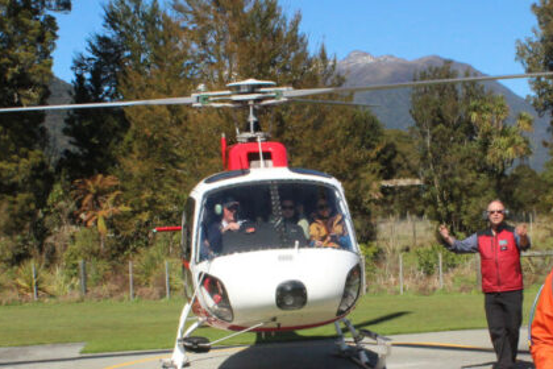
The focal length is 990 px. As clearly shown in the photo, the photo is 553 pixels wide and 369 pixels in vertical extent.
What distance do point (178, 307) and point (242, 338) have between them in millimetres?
11462

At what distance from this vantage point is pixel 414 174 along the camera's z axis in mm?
60880

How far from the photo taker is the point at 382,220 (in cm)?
5360

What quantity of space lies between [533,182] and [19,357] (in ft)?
182

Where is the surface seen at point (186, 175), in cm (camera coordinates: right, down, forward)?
(-334, -29, 3715)

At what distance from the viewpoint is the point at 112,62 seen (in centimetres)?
5189

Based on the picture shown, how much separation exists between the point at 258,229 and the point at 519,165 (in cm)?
5391

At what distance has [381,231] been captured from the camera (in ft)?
149

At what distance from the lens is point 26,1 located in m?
41.8

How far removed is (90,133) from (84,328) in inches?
1155

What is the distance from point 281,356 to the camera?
45.4 ft

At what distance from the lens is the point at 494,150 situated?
55470mm

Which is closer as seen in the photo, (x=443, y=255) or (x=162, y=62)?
(x=443, y=255)

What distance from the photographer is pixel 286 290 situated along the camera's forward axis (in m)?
9.68

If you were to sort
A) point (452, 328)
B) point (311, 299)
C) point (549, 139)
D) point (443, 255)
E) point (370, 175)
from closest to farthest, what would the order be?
point (311, 299), point (452, 328), point (443, 255), point (370, 175), point (549, 139)

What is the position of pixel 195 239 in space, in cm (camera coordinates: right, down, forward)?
(-90, 62, 1105)

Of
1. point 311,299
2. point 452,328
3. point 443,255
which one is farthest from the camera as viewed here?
point 443,255

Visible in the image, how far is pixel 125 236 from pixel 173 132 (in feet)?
27.7

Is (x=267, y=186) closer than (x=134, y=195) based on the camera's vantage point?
Yes

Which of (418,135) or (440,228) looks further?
(418,135)

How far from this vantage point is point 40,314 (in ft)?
87.8

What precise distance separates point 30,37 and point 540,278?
23.0 metres

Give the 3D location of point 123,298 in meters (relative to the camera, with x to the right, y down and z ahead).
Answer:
(-4.99, 3.73, 32.23)
